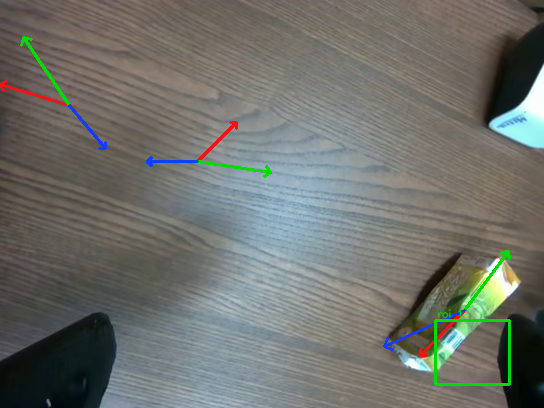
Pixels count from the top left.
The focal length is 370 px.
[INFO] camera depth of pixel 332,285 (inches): 14.3
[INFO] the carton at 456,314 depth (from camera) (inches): 12.9
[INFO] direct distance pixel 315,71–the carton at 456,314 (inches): 10.6
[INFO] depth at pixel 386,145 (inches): 14.9
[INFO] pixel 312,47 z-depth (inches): 14.3
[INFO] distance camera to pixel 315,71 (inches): 14.3
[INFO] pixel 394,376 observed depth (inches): 14.8
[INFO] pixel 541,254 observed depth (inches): 16.5
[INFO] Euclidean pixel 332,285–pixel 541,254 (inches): 10.8
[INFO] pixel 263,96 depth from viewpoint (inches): 13.8
